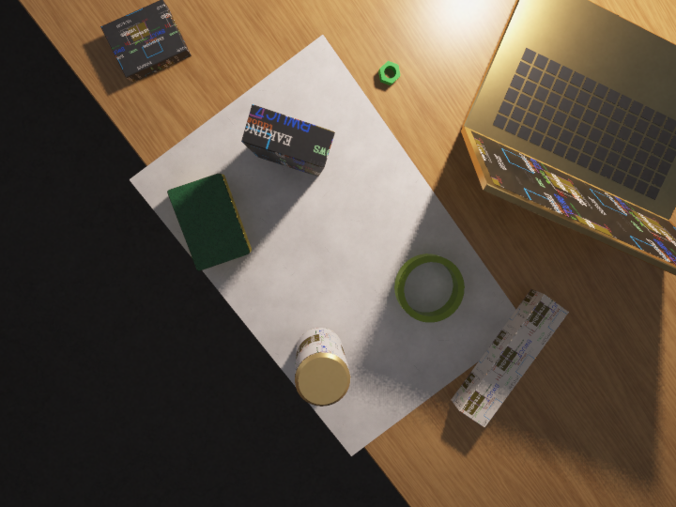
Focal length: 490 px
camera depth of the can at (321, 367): 22.5 in
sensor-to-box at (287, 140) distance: 19.0 in
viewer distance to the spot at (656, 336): 28.7 in
